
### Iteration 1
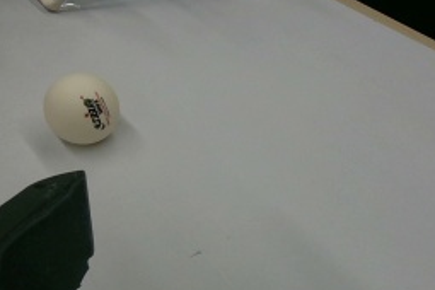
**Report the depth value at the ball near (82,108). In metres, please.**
Looks like 0.190 m.


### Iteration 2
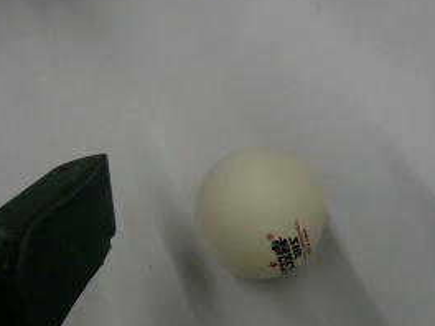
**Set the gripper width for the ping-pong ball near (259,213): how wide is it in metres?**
Best guess: 0.038 m.


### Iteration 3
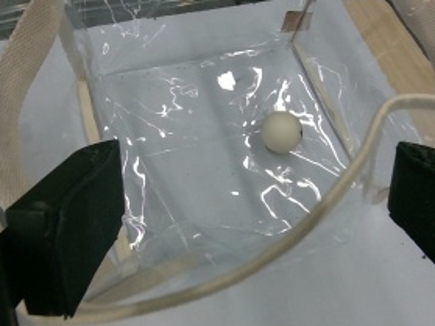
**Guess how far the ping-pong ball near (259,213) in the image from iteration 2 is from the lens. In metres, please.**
It's 0.094 m away.

